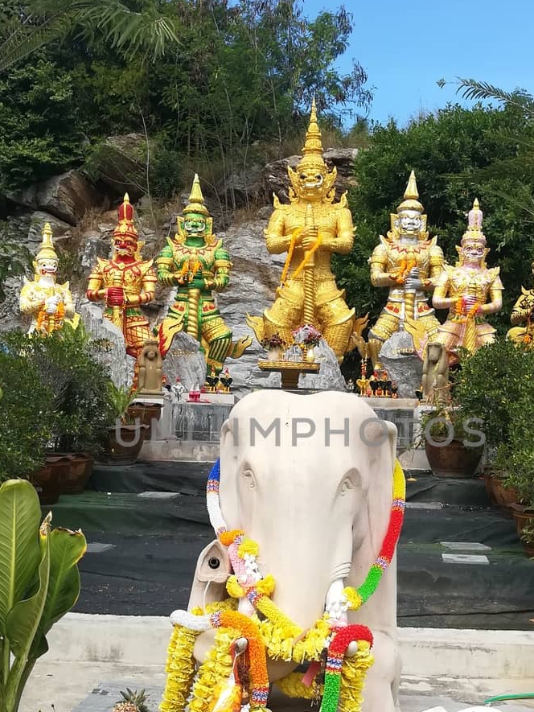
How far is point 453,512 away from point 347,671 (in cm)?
537

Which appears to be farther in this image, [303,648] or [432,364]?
[432,364]

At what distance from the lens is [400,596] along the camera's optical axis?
5262 millimetres

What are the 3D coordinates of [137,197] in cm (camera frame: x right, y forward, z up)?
(-302, 2176, 370)

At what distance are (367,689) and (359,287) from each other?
15098 millimetres

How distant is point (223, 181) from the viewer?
21994mm

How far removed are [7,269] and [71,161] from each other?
1113 centimetres

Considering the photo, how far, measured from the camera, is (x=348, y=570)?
214 cm

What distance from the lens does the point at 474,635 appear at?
178 inches

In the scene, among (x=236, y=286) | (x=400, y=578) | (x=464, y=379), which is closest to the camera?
(x=400, y=578)

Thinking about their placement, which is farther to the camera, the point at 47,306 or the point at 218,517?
the point at 47,306

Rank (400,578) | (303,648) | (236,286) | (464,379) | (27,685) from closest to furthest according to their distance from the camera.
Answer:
(303,648) → (27,685) → (400,578) → (464,379) → (236,286)

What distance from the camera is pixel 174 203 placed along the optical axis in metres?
21.8

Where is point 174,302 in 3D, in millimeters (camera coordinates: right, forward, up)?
(-1174, 11630, 674)

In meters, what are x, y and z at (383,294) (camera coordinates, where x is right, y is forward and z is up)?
(2.17, 16.96, 1.13)

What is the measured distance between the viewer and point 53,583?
2634mm

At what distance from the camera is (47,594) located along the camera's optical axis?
260 cm

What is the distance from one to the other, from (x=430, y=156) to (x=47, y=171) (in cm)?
852

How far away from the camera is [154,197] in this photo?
2173cm

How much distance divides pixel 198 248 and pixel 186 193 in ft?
35.1

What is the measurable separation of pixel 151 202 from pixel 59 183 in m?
2.14

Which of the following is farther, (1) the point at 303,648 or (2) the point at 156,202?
(2) the point at 156,202

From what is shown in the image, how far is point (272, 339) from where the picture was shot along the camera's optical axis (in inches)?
441
